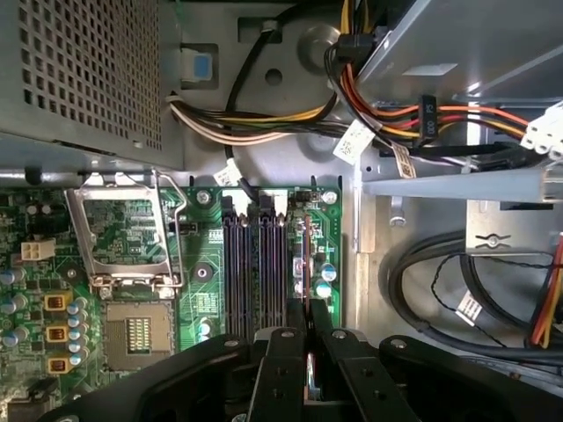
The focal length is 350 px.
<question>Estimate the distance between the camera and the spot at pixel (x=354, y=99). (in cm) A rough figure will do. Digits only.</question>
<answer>16</answer>
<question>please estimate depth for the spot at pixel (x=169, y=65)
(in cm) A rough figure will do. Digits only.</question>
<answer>18</answer>
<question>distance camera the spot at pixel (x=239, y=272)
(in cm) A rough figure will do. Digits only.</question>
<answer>20</answer>
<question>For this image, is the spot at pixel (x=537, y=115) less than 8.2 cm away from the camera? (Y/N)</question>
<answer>N</answer>
